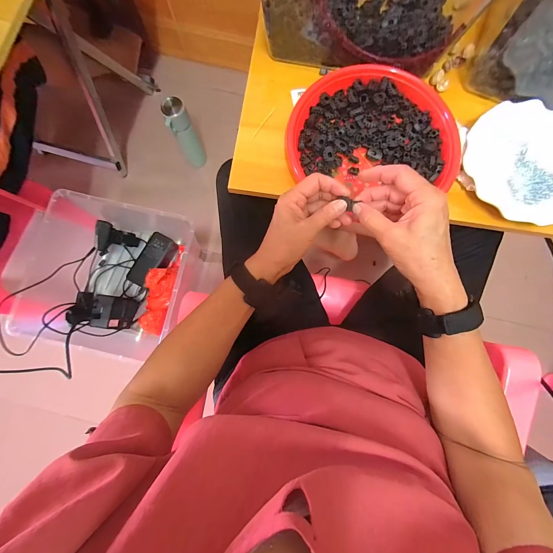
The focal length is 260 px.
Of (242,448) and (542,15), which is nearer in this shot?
(242,448)

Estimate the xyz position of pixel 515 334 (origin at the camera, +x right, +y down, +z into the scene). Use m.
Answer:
(0.833, 0.203, 0.911)

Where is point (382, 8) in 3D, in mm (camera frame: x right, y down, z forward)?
(175, -446, 435)

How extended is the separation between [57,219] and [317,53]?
630mm

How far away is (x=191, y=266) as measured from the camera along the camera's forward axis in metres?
0.590

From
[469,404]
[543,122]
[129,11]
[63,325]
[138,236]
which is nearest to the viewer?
[469,404]

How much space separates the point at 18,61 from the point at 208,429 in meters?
0.871

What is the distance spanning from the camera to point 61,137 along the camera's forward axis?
967 millimetres

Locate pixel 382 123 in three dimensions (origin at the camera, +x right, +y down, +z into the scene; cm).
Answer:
(16.0, -23.0, 39.4)

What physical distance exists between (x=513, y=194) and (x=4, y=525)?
64.6 centimetres

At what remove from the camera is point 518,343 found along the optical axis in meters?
0.906

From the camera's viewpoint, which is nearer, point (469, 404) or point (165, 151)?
point (469, 404)

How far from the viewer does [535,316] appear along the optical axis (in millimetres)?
901

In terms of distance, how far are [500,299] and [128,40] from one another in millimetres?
1567

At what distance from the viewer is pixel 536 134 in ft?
1.271

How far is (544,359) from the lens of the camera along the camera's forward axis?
882 millimetres

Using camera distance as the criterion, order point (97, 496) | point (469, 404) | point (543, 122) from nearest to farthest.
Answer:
point (97, 496) → point (469, 404) → point (543, 122)

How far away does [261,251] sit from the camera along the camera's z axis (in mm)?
301

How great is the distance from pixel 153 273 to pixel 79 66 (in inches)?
24.18

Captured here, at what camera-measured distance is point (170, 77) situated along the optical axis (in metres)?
1.008

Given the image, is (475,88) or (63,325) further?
(63,325)

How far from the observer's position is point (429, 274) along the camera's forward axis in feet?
0.820

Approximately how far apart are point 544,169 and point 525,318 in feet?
2.501
